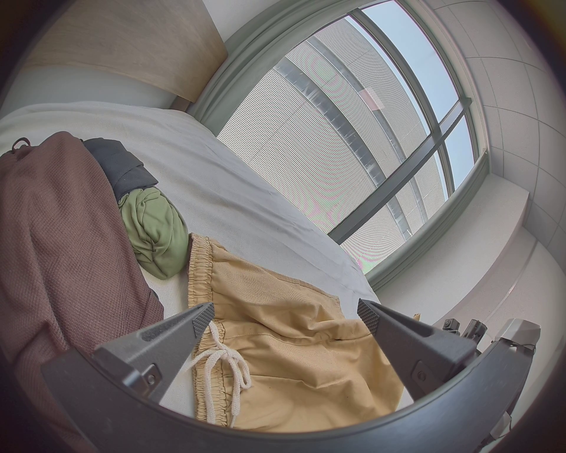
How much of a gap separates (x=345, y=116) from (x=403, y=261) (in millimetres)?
1603

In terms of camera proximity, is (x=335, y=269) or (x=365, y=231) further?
(x=365, y=231)

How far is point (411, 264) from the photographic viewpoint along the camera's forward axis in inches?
56.09

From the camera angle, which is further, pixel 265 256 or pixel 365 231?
pixel 365 231

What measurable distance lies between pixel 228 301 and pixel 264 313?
47 millimetres

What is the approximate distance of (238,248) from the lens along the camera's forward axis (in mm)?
306

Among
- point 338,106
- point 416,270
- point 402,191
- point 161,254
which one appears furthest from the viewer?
point 416,270

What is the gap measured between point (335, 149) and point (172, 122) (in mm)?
1064

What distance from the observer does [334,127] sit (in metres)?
0.970

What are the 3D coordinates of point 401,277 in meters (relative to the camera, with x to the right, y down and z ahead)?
(1.408, 0.586, 1.462)

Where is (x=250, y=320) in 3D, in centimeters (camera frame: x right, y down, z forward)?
(-3.9, 11.3, 16.7)

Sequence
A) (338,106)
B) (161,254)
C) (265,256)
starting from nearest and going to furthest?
1. (161,254)
2. (265,256)
3. (338,106)

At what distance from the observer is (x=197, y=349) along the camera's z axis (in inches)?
4.53

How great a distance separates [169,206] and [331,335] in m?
0.347

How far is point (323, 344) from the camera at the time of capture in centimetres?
21.6

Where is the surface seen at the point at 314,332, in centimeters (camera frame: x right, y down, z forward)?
(5.0, 16.4, 20.8)

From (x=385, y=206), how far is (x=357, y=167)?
46.7 centimetres

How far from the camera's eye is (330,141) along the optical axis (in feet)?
3.374

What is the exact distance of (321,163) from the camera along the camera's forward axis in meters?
1.117

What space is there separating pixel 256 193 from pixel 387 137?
120.9 centimetres

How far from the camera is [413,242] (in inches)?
51.62

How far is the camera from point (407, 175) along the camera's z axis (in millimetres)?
1021
